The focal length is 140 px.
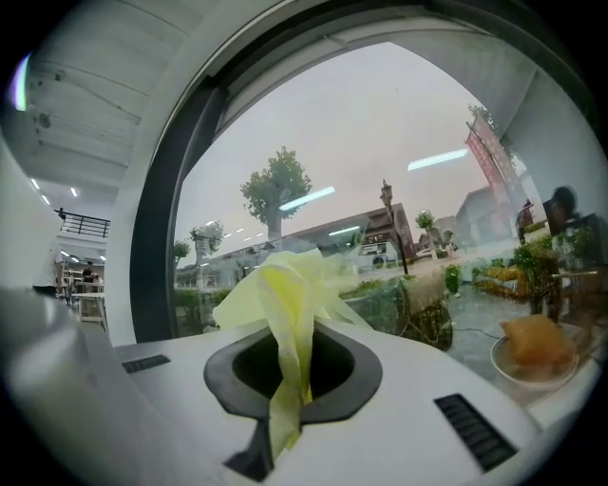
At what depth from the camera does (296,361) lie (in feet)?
0.288

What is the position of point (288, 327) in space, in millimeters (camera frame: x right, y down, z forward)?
(-9, 58, 91)

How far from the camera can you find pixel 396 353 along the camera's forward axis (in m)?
0.075

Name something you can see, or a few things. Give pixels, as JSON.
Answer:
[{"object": "cloth", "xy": [285, 380]}]

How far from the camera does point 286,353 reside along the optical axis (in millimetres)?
88

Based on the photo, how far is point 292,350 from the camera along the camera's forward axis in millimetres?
88

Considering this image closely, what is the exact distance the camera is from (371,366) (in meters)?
0.071

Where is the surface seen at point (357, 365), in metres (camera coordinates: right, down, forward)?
(0.037, 0.080, 0.074)

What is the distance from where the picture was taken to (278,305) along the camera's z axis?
0.304 feet

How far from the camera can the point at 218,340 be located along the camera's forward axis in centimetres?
8.8

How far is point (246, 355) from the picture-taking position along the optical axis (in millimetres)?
84
